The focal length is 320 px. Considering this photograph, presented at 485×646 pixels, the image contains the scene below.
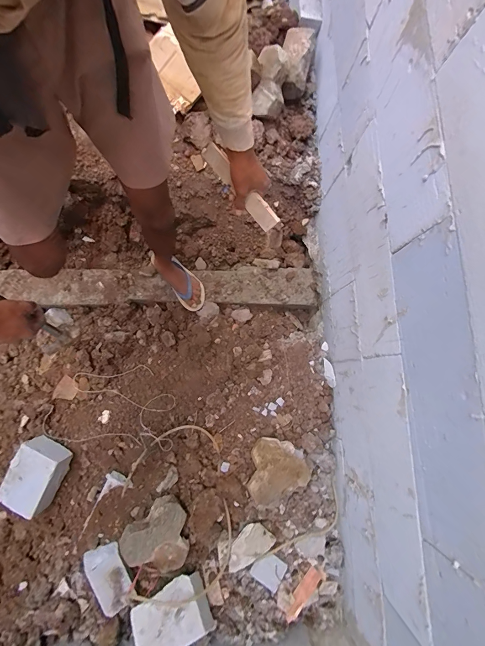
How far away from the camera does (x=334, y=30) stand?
1.038 meters

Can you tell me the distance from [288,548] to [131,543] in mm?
513

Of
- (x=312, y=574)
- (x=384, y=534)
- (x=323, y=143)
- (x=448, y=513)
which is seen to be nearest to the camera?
(x=448, y=513)

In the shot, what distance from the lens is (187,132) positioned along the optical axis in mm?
1090

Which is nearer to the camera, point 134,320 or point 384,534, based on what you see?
point 384,534

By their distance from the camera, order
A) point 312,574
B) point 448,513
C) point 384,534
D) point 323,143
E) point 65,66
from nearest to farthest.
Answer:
point 65,66 < point 448,513 < point 384,534 < point 312,574 < point 323,143

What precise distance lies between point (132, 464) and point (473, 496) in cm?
96.6

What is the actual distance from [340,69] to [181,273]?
0.830 meters

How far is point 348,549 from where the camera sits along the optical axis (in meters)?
1.008

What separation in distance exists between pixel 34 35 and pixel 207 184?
74.6 centimetres

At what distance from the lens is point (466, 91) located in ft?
1.642

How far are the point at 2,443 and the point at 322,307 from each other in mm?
1246

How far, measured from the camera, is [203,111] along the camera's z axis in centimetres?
106.6

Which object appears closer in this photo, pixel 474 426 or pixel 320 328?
pixel 474 426

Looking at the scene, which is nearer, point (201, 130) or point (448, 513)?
point (448, 513)

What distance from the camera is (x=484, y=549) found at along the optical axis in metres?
0.492

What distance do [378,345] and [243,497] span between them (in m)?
0.679

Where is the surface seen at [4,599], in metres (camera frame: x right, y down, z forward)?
(-0.762, 0.886, 1.010)

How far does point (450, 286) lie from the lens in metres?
0.552

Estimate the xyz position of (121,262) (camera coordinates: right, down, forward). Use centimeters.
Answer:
(-47.0, -23.7, 122.7)

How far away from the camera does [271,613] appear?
0.979m

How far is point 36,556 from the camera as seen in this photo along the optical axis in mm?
1042

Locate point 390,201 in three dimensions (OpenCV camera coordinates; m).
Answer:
(0.341, -0.280, 0.728)
